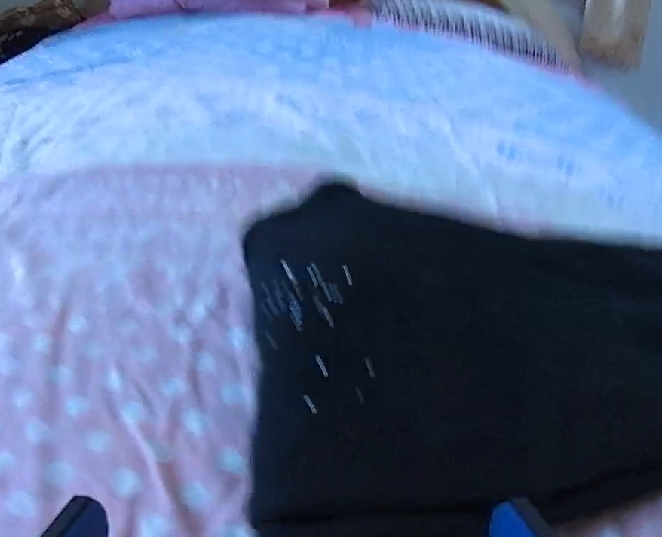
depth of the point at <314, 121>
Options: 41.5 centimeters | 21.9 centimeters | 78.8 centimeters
41.5 centimeters
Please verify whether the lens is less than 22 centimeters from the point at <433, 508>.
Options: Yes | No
Yes
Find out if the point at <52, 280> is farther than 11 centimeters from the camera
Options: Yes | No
Yes
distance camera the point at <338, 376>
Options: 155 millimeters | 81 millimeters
155 millimeters
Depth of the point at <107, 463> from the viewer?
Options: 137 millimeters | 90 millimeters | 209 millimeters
137 millimeters
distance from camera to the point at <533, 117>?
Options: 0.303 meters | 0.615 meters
0.615 meters
